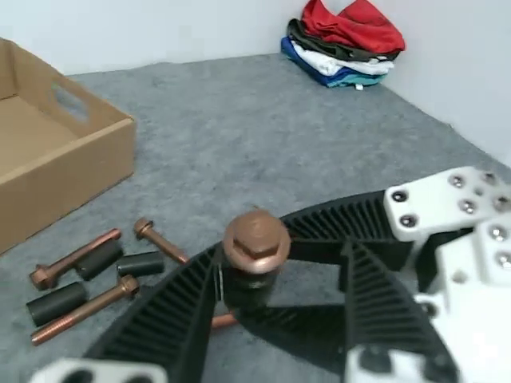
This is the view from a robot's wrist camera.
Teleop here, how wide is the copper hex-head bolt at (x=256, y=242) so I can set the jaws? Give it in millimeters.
22
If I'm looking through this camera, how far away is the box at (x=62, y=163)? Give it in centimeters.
28.0
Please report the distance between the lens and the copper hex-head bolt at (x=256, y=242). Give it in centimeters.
11.5
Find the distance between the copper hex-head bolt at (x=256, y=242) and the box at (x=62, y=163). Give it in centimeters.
22.5
